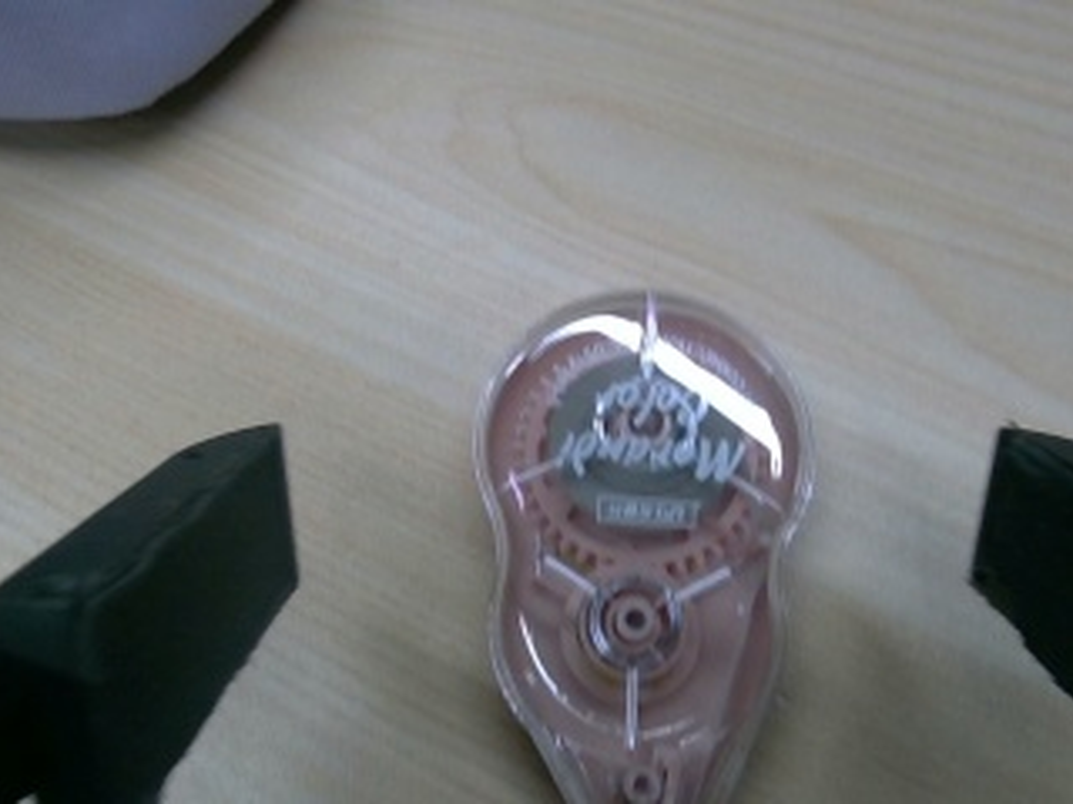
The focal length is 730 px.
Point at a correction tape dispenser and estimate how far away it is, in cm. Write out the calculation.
Location: (642, 427)
Edge pixels: (497, 547), (782, 547)
Span in pixels = 782 − 497 = 285 px
Real span ≈ 4.2 cm
Distance = focal length × real span / span in pixels = 730 × 4.2 / 285 = 10.8 cm
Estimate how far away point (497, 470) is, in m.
0.113
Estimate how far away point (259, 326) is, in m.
0.139
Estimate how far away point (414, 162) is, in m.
0.156
